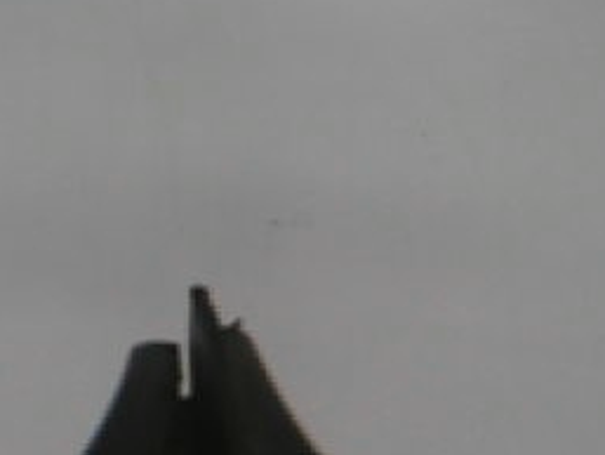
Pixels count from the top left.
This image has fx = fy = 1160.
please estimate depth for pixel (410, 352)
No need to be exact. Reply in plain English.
39 cm or so.
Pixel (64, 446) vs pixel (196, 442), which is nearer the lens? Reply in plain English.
That would be pixel (196, 442).
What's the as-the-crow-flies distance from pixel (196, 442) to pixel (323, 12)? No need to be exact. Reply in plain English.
I'd say 28 cm.
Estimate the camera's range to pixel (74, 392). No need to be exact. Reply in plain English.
Its depth is about 39 cm.
